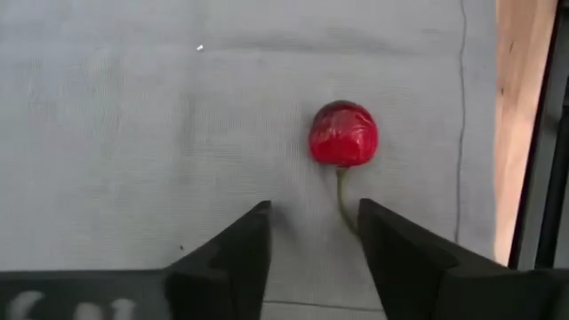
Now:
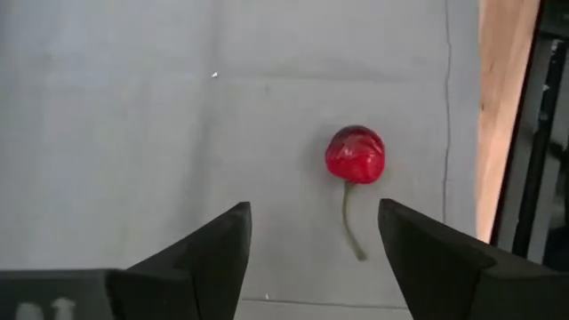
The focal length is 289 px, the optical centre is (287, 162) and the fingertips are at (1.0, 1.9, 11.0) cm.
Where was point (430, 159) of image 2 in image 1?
[443, 144]
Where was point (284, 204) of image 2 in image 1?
[274, 193]
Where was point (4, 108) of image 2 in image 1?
out of view
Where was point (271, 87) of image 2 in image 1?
[263, 60]
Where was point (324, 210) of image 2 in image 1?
[316, 199]
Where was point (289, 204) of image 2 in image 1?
[279, 193]
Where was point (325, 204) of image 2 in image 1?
[317, 192]
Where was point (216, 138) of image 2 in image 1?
[200, 118]
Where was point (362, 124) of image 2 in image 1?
[351, 100]
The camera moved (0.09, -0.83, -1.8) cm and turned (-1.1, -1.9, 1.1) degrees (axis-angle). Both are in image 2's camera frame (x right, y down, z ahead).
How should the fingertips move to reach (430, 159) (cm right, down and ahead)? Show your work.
Match in image 1: (443, 144)
Lens distortion: small
With the camera's turn undone = (443, 144) rotated by (1.1, 1.9, -1.1) degrees = (455, 135)
Parallax in x = 455 - 430 = 25 px
Pixels from centre = 455 - 287 = 168 px
Depth = (focal length * move right - pixels from centre * move ahead) / parallax = (289 * 0.09 - 168 * (-1.8)) / 25 = (26.01 - (-302.4)) / 25 = 328.41 / 25 = 13.1 cm
Right of the camera = (x - centre x) * depth / focal length = (430 - 287) * 13.1 / 289 = 6.5 cm
Down from the camera = (y - centre y) * depth / focal length = (159 - 162) * 13.1 / 289 = -0.1 cm
Offset = (right, down, depth) - fingertips = (6.5, -0.1, 13.1) - (1.0, 1.9, 11.0) = (5.5, -2.0, 2.1) cm
Between the fingers? no
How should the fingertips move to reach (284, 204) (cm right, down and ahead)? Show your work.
Match in image 1: (274, 193)
Lens distortion: small
With the camera's turn undone = (274, 193) rotated by (1.1, 1.9, -1.1) degrees = (284, 188)
Parallax in y = 188 - 204 = -16 px
Pixels from centre = 188 - 162 = 26 px
Depth = (focal length * move down - pixels from centre * move ahead) / parallax = (289 * (-0.83) - 26 * (-1.8)) / (-16) = (-239.87 - (-46.8)) / (-16) = -193.07 / (-16) = 12.1 cm
Right of the camera = (x - centre x) * depth / focal length = (284 - 287) * 12.1 / 289 = -0.1 cm
Down from the camera = (y - centre y) * depth / focal length = (204 - 162) * 12.1 / 289 = 1.8 cm
Offset = (right, down, depth) - fingertips = (-0.1, 1.8, 12.1) - (1.0, 1.9, 11.0) = (-1.1, -0.1, 1.1) cm
Between the fingers? maybe
